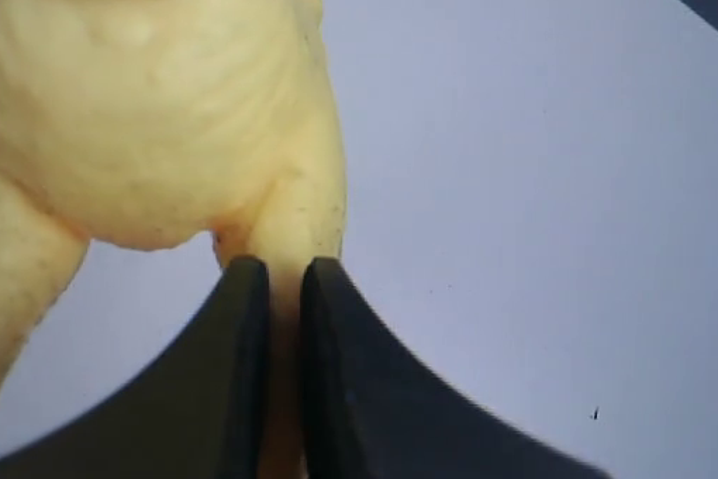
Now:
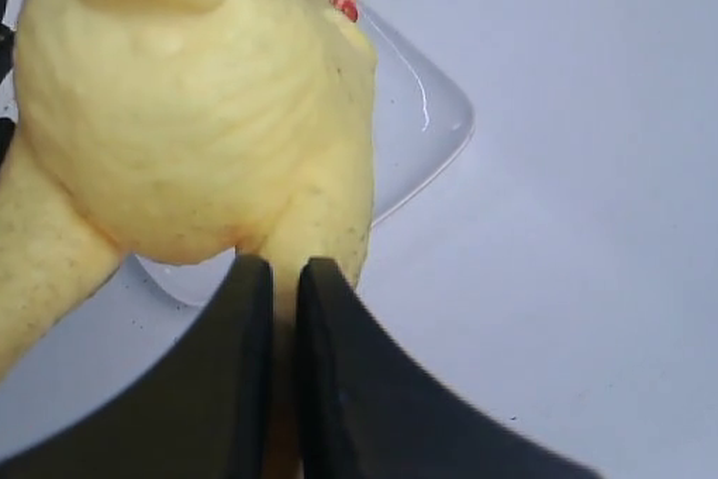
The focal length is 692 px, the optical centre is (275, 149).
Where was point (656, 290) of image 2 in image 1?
[365, 236]
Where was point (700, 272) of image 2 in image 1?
[403, 219]
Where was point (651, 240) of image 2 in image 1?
[367, 189]
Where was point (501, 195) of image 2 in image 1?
hidden
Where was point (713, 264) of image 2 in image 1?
[414, 211]
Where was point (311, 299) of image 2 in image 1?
on the gripper
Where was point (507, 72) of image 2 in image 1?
hidden
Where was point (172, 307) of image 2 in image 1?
out of view
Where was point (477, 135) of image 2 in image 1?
hidden
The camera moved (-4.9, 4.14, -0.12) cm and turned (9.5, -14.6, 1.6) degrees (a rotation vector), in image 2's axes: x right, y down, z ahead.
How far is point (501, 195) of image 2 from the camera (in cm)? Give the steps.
Same point in image 1: hidden, so can't triangulate
Depth by eye ≈ 44.2 cm
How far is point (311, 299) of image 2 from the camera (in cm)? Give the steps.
Same point in image 1: it moves with the camera, so can't triangulate
Depth by eye ≈ 9.9 cm
